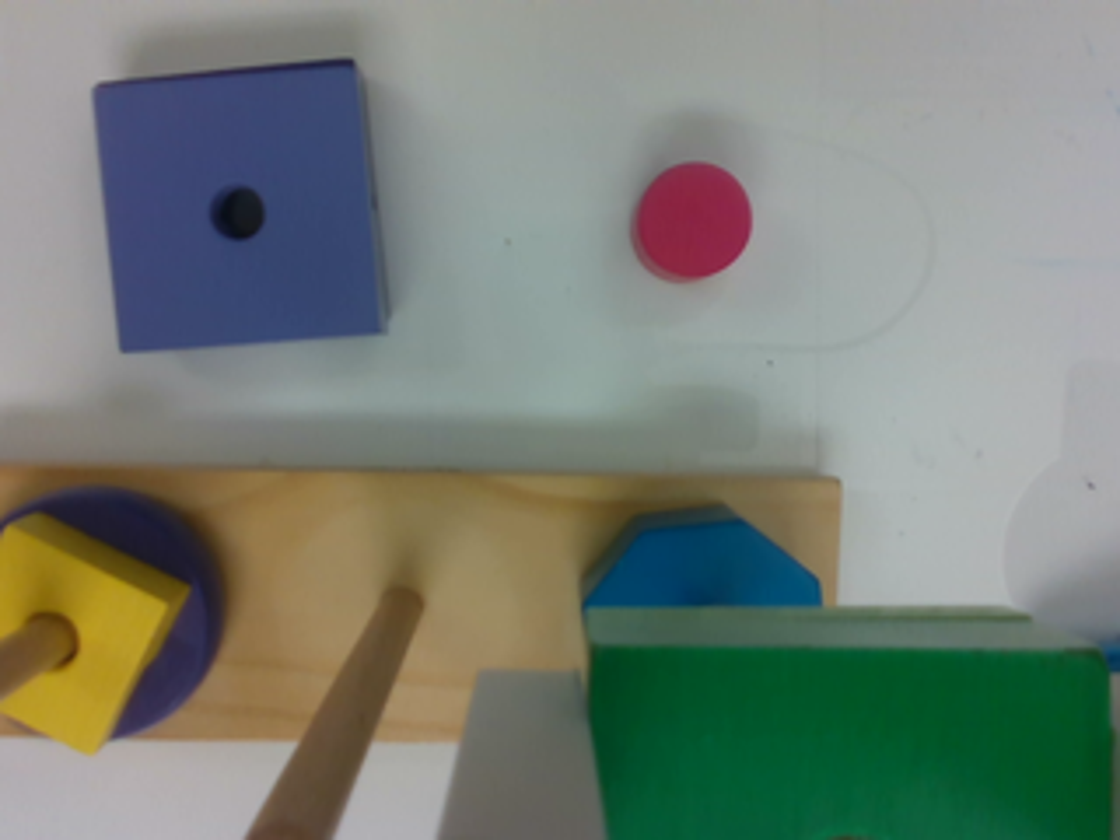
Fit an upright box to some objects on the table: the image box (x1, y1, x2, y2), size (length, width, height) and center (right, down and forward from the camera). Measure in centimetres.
1. blue square block: [94, 60, 385, 354]; [8.0, 8.0, 2.6]; [-9.6, -6.5, 33.7] cm

